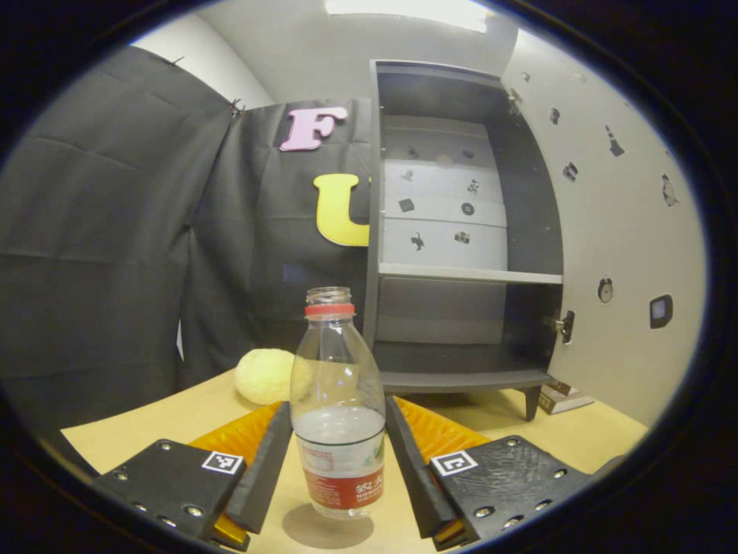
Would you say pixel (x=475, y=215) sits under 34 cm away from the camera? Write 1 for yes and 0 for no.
1
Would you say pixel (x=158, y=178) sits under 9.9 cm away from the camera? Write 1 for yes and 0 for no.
0
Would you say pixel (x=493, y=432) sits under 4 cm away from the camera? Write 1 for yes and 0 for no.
0
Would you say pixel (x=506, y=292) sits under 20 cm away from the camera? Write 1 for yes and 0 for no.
1
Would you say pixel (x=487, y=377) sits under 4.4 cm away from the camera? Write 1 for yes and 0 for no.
0
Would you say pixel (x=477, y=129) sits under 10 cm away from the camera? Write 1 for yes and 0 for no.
0
